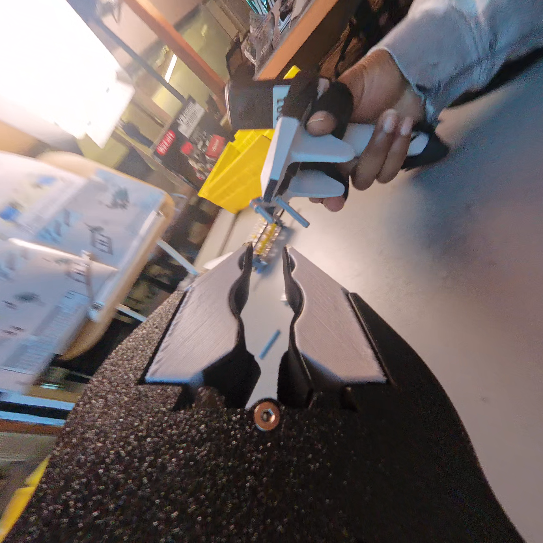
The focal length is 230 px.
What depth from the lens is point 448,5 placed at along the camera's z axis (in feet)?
0.561

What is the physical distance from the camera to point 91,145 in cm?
65.6

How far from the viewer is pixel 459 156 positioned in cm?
20.5

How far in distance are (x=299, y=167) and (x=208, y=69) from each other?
4.420 metres

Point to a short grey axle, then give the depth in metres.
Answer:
(269, 344), 0.265 metres

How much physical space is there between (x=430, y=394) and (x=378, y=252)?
0.584 ft

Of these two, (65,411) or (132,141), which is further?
(65,411)

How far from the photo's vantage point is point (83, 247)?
354mm

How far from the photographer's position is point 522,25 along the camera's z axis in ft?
0.556

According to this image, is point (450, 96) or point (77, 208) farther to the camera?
point (77, 208)

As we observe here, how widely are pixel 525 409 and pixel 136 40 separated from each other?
6012 mm

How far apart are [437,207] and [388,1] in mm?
1795

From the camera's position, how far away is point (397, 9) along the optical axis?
1204mm

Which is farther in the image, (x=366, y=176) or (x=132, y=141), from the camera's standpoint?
(x=132, y=141)

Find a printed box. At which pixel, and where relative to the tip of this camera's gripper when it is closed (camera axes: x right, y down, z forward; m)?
[73,235], offset (-0.312, -0.043, 0.206)

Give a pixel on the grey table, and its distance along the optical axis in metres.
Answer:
(411, 293), 0.178 metres

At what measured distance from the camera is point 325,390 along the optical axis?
0.219 ft

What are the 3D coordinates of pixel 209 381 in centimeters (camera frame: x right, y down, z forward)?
(-1.8, 3.1, 6.5)

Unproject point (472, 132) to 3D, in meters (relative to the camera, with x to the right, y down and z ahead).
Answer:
(0.182, -0.126, 0.207)

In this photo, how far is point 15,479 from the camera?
4.993 feet
